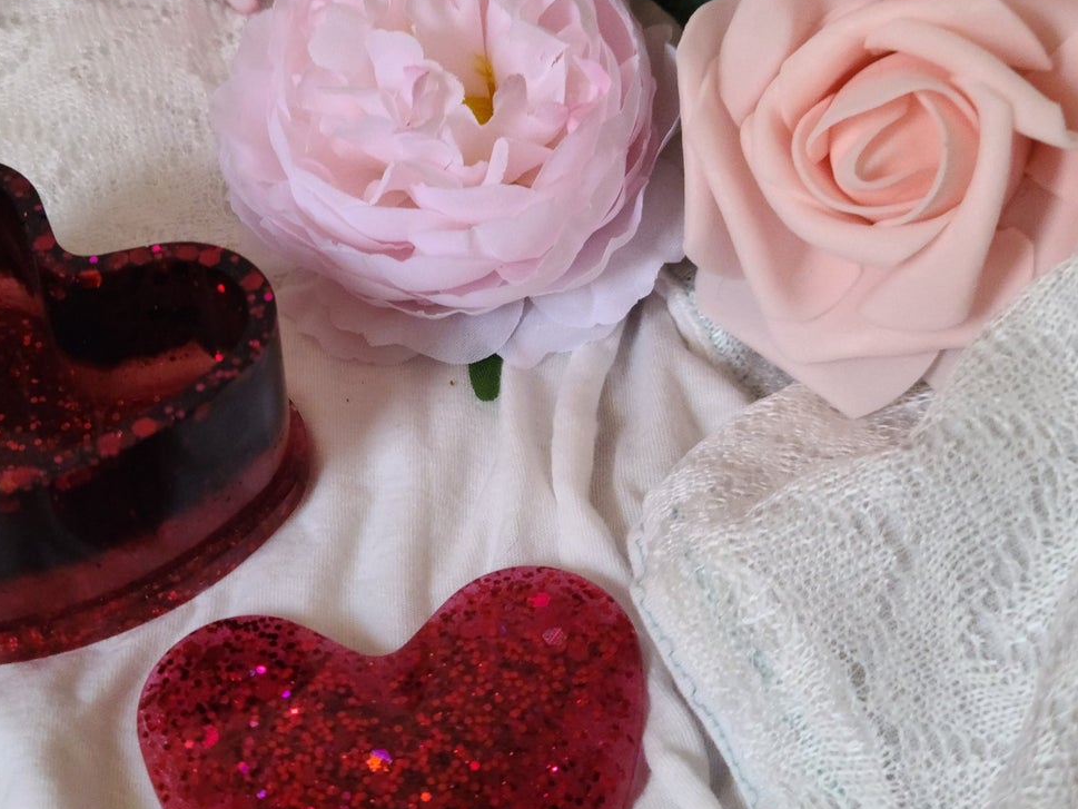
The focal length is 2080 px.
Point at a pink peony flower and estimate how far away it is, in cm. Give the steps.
Pixel: (454, 140)
Endpoints: (274, 6), (646, 288)
Size in the image = sqrt((646 - 274)^2 + (288 - 6)^2) = 467 px
Real size ≈ 8.4 cm
Distance from the camera = focal length * real size / size in the image = 2080 * 8.4 / 467 = 37.4 cm
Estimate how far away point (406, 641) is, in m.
0.372
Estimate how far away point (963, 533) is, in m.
0.329
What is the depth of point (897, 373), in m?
0.356
